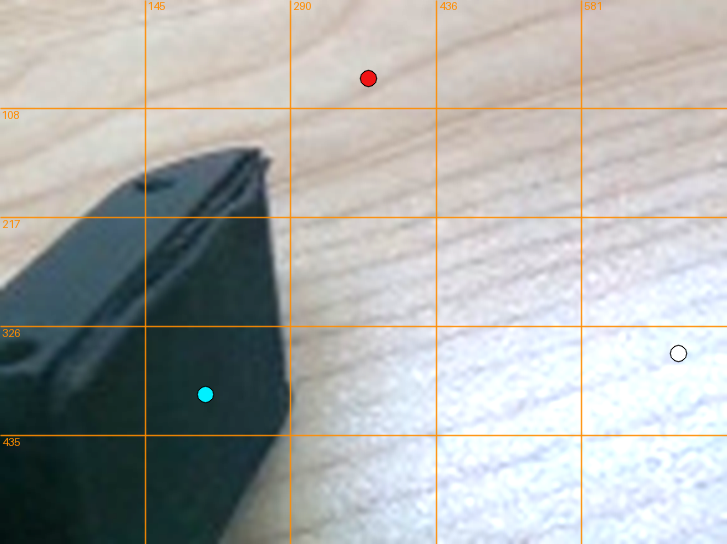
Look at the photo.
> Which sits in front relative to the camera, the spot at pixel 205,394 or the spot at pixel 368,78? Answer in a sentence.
Checking the spot at pixel 205,394 against the spot at pixel 368,78, the one with less depth is the spot at pixel 205,394.
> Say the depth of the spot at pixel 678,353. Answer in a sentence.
The depth at the spot at pixel 678,353 is 103 mm.
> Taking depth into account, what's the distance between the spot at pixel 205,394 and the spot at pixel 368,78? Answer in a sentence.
The estimated distance from the spot at pixel 368,78 to the spot at pixel 205,394 is 50 mm.
